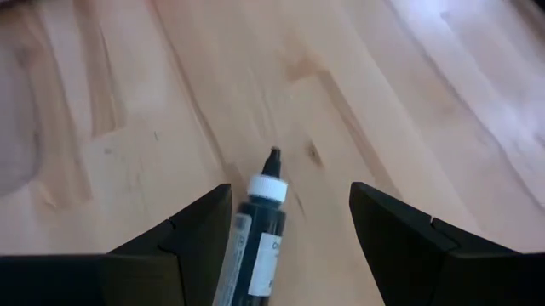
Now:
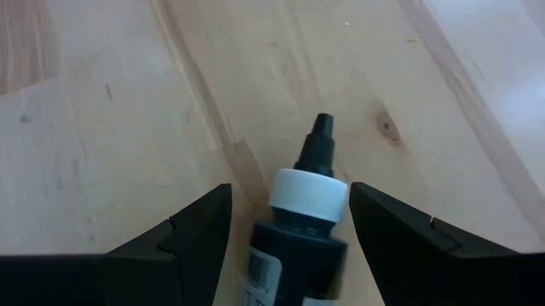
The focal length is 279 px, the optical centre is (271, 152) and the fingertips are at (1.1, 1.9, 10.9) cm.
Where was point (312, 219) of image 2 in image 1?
[269, 200]
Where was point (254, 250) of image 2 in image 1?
[239, 215]
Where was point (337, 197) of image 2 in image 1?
[283, 190]
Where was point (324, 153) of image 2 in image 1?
[275, 169]
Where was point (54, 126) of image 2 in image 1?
[124, 155]
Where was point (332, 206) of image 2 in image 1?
[280, 194]
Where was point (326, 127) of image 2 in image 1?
[276, 156]
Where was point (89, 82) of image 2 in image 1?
[144, 129]
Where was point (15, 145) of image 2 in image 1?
[102, 167]
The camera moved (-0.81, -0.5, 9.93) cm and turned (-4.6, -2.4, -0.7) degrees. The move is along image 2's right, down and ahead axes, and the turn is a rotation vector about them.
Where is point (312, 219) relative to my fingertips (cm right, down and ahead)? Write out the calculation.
Match in image 1: (269, 200)
Lens distortion: small
Without the rotation = (269, 200) rotated by (4.6, 2.4, 0.7) degrees = (280, 177)
Disparity in y = 177 − 219 = -42 px
Pixels from centre = 177 − 152 = 25 px
Depth = (focal length × move down − pixels from centre × move ahead) / disparity = (279 × (-0.5) − 25 × 9.93) / (-42) = (-139.5 − 248.25) / (-42) = -387.75 / (-42) = 9.2 cm
Right of the camera = (x − centre x) × depth / focal length = (312 − 271) × 9.2 / 279 = 1.4 cm
Down from the camera = (y − centre y) × depth / focal length = (219 − 152) × 9.2 / 279 = 2.2 cm
From the fingertips = (right, down, depth) − fingertips = (1.4, 2.2, 9.2) − (1.1, 1.9, 10.9) = (0.3, 0.3, -1.7) cm
Between the fingers? yes
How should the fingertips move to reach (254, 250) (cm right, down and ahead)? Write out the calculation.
Match in image 1: (239, 215)
Lens distortion: small
Without the rotation = (239, 215) rotated by (4.6, 2.4, 0.7) degrees = (251, 191)
Disparity in y = 191 − 250 = -59 px
Pixels from centre = 191 − 152 = 39 px
Depth = (focal length × move down − pixels from centre × move ahead) / disparity = (279 × (-0.5) − 39 × 9.93) / (-59) = (-139.5 − 387.27) / (-59) = -526.77 / (-59) = 8.9 cm
Right of the camera = (x − centre x) × depth / focal length = (254 − 271) × 8.9 / 279 = -0.5 cm
Down from the camera = (y − centre y) × depth / focal length = (250 − 152) × 8.9 / 279 = 3.1 cm
From the fingertips = (right, down, depth) − fingertips = (-0.5, 3.1, 8.9) − (1.1, 1.9, 10.9) = (-1.6, 1.2, -2.0) cm
Between the fingers? yes
